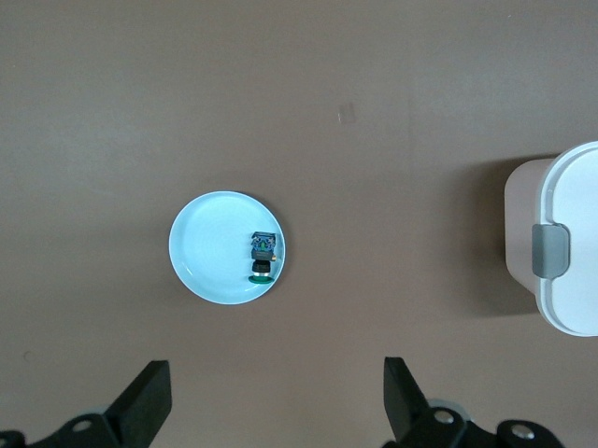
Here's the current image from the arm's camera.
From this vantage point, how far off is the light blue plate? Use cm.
58.2 cm

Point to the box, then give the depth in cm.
<561, 253>, 41.1 cm

